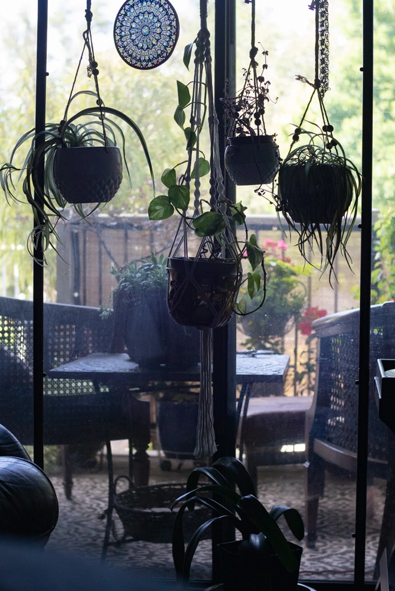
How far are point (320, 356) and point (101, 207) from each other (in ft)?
2.85

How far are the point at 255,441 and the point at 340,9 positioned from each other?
1.42 metres

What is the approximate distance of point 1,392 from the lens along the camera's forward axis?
2244 millimetres

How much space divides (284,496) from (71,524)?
72cm

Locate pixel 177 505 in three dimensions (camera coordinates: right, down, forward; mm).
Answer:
(-66, 697, 2192)

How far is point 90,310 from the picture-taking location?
7.14 feet

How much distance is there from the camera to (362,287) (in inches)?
72.8

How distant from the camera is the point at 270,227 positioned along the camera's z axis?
2.13 meters

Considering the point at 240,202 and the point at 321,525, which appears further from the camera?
the point at 321,525

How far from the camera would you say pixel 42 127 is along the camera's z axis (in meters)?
1.86

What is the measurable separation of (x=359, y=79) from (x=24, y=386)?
58.7 inches

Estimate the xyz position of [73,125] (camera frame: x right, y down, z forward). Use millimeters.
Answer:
(-345, -473, 1818)

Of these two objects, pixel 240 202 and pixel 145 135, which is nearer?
pixel 240 202

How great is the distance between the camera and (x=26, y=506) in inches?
56.8

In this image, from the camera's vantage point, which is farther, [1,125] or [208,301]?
[1,125]

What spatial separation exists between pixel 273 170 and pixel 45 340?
0.98m

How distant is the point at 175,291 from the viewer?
172cm

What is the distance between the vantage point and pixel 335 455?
84.8 inches

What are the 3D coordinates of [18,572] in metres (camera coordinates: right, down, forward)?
(-0.06, 0.09, 0.21)

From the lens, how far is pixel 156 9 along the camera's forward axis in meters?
1.77

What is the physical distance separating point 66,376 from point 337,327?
0.91 metres
